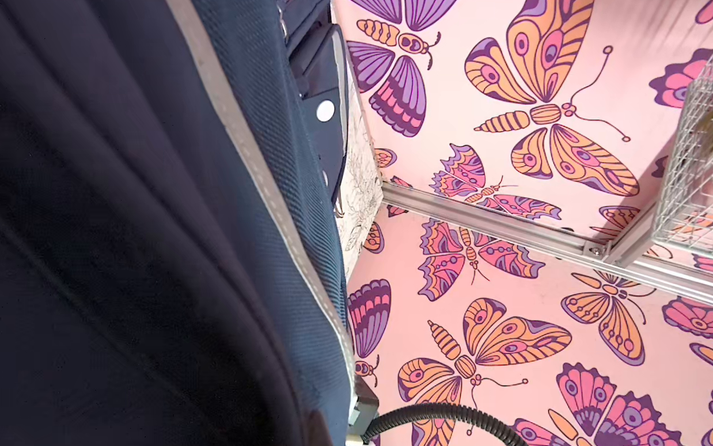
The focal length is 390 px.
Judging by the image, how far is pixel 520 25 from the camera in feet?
1.412

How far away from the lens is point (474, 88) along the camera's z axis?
0.531 m

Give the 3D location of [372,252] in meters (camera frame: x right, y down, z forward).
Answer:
(0.025, 0.058, 0.848)

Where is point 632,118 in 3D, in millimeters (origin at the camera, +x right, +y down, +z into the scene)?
(302, -111, 496)

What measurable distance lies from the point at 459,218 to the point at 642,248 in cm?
27.7

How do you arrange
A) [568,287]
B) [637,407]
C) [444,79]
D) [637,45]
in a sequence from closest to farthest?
[637,45] → [444,79] → [637,407] → [568,287]

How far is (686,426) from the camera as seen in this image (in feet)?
2.188

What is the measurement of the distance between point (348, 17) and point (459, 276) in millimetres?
502

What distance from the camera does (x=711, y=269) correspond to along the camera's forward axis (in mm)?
697

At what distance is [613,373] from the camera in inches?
27.71

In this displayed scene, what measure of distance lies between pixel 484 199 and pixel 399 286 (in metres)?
0.223

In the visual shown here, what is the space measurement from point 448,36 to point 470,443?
0.591 m

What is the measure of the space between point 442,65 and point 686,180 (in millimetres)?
281

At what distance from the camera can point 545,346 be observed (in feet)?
2.402

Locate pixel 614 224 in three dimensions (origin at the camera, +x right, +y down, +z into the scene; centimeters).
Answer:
(39.5, 0.0, 69.4)

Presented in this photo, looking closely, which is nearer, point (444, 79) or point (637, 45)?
point (637, 45)

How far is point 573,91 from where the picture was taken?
48.6 cm

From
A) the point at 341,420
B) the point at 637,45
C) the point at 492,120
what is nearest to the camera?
the point at 341,420

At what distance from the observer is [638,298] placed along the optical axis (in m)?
0.739

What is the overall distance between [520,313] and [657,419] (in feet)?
0.701

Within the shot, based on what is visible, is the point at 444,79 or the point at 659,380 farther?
the point at 659,380

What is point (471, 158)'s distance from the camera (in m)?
0.675

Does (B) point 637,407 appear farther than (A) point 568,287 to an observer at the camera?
No
